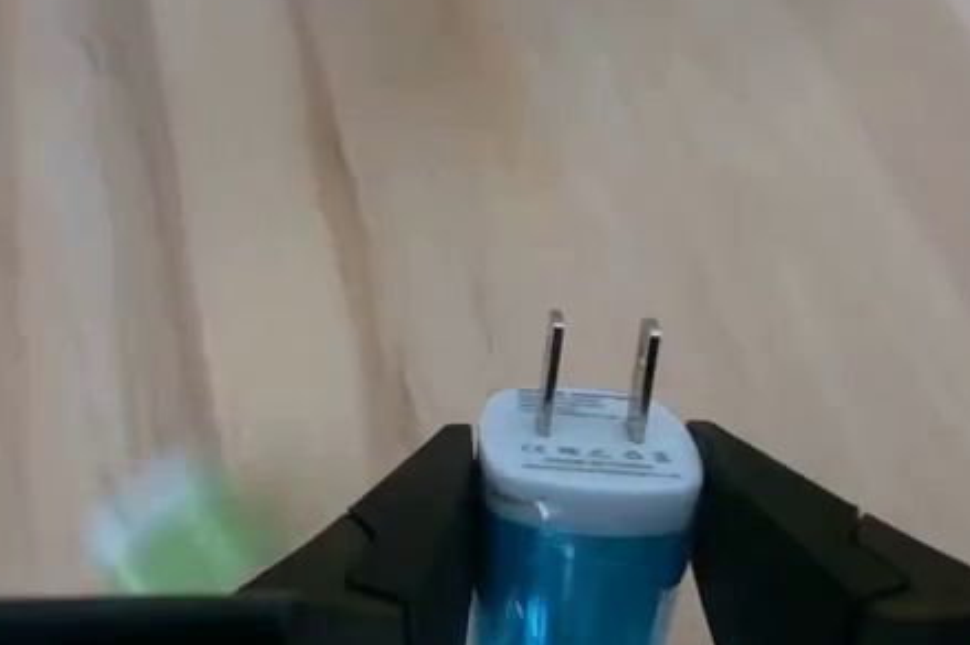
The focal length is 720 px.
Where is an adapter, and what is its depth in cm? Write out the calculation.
Pixel: (588, 458)
Opposite edges: (487, 502), (692, 507)
Span in pixels = sqrt((692 - 487)**2 + (507 - 502)**2) = 205 px
Actual span ~ 2.6 cm
Depth = focal length * actual span / span in pixels = 720 * 2.6 / 205 = 9.1 cm
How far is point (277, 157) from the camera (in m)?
0.196
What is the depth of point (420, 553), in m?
0.066
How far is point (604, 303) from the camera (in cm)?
18.1
